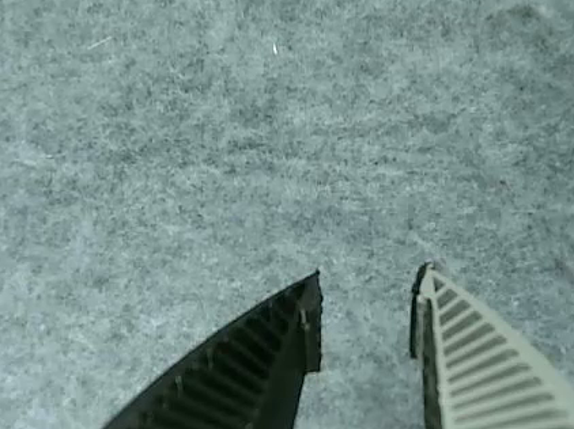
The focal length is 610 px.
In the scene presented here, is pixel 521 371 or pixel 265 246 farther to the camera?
pixel 265 246

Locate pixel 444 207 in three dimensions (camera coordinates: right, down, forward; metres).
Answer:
(0.039, -0.002, 0.150)

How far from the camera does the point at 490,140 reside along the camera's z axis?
14.9 cm

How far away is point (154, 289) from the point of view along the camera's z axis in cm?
15.8

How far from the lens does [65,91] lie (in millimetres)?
160

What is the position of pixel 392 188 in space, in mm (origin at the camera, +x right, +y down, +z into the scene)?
(26, -7, 151)

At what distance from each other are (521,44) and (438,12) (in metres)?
0.022

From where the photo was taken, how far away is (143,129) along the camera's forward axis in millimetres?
158

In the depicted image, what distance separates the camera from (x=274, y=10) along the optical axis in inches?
6.08

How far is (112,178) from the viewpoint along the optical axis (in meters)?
0.159

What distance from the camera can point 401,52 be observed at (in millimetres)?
151

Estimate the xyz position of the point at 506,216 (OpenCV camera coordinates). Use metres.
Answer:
(0.054, 0.001, 0.148)

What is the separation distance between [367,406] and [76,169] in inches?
3.72

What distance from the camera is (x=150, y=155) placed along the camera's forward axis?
158mm

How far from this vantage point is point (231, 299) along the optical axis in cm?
15.6

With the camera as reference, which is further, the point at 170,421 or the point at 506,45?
the point at 506,45

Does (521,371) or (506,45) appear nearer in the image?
(521,371)

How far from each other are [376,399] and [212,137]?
0.254 ft

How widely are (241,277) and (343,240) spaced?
27 millimetres

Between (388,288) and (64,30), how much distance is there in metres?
0.105

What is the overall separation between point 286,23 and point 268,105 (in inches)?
0.83
